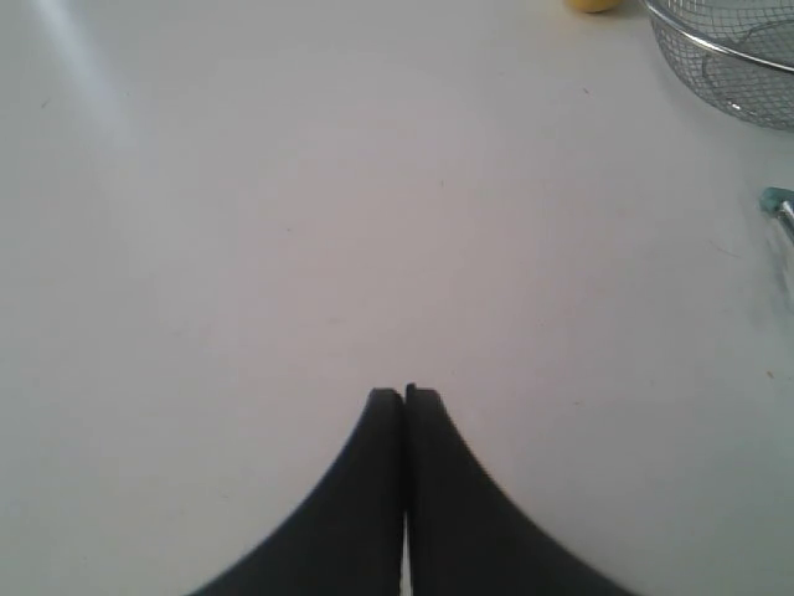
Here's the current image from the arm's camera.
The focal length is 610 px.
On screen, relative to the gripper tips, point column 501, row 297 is higher.
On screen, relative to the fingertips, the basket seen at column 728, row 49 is higher.
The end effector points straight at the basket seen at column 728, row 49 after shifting 15.2 centimeters right and 6.8 centimeters up.
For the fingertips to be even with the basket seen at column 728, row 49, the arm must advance 20.0 centimeters.
